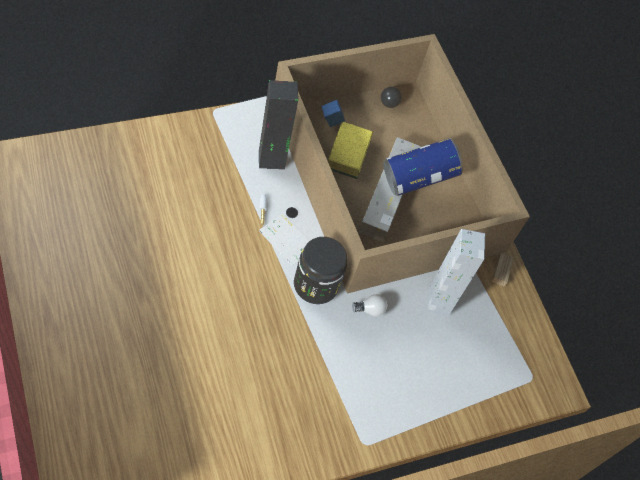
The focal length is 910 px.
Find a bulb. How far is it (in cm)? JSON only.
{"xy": [371, 305], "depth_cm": 145.9}
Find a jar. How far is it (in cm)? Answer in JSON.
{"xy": [320, 270], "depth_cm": 139.6}
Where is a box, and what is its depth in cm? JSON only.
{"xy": [384, 200], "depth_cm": 155.2}
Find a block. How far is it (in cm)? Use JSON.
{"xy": [502, 269], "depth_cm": 154.9}
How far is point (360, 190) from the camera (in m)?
1.60
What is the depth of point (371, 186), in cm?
160.8
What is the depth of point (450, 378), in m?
1.45
